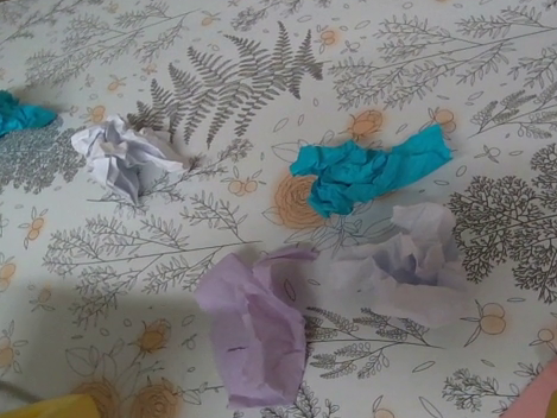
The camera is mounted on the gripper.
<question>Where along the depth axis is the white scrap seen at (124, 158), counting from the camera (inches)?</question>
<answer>11.7 inches</answer>
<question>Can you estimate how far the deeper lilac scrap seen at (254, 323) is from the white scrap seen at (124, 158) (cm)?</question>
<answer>14.4 centimeters</answer>
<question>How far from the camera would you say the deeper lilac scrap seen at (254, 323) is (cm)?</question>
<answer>21.6 centimeters</answer>
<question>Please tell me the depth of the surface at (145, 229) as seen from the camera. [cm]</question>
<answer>30.1 centimeters</answer>
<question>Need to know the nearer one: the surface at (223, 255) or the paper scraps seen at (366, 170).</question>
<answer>the paper scraps seen at (366, 170)</answer>
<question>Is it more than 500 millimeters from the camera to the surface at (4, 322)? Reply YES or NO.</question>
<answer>NO</answer>
